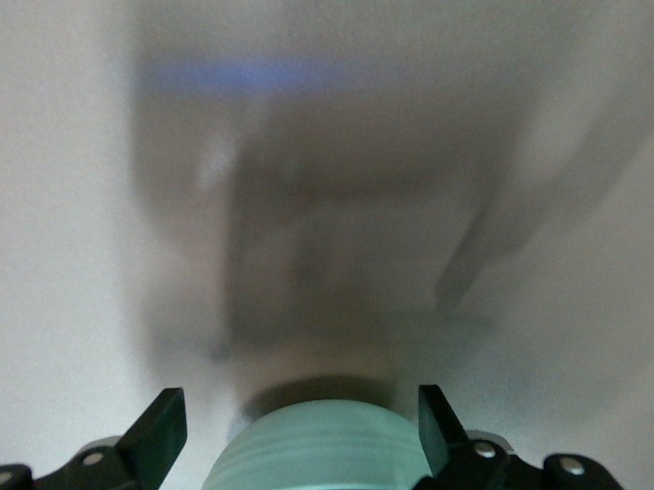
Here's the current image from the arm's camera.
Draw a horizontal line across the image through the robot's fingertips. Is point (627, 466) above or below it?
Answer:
Below.
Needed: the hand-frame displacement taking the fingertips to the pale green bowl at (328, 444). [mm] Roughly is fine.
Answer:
Right by 10 mm, down by 16 mm and back by 12 mm.
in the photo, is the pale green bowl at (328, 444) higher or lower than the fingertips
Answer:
Lower.
